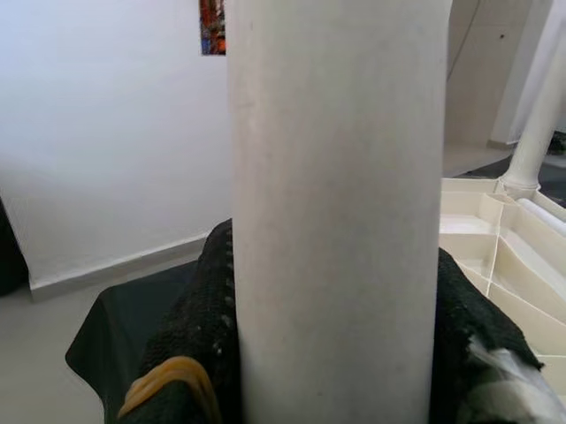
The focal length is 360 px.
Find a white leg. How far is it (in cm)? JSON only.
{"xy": [339, 79], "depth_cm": 5.2}
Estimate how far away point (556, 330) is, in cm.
28.4
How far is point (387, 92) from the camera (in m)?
0.05
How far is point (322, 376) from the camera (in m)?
0.06
